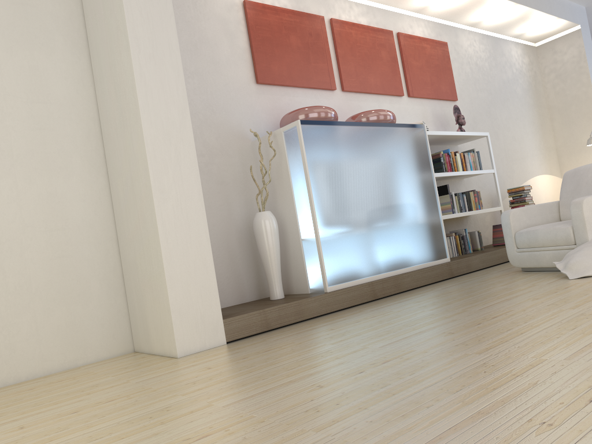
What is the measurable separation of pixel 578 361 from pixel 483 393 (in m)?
0.43

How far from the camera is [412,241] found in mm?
4770

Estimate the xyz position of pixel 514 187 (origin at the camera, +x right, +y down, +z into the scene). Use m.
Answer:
(2.90, -0.46, 6.80)

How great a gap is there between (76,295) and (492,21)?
6.56 meters

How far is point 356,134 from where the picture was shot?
451 centimetres

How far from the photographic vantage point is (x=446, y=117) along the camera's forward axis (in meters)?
6.60

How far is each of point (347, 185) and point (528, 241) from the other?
167cm

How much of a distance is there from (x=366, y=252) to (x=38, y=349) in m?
2.57

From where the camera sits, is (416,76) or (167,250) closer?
(167,250)

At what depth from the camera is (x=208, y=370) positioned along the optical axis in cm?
266

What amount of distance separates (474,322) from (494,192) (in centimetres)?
477

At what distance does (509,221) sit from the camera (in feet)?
15.3

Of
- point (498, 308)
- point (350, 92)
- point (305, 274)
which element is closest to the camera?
point (498, 308)

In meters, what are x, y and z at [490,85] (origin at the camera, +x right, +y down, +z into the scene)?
(2.81, -1.97, 7.42)

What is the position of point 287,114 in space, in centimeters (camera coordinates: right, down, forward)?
(-7, -94, 448)

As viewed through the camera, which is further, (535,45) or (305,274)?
(535,45)

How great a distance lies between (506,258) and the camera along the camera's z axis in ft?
18.6

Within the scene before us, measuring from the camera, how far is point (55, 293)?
3.46 metres

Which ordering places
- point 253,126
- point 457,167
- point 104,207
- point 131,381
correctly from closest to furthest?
point 131,381
point 104,207
point 253,126
point 457,167

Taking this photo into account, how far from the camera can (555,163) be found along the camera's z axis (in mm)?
8357

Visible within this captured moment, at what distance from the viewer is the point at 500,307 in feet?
10.0

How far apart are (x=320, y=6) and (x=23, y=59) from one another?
10.1ft
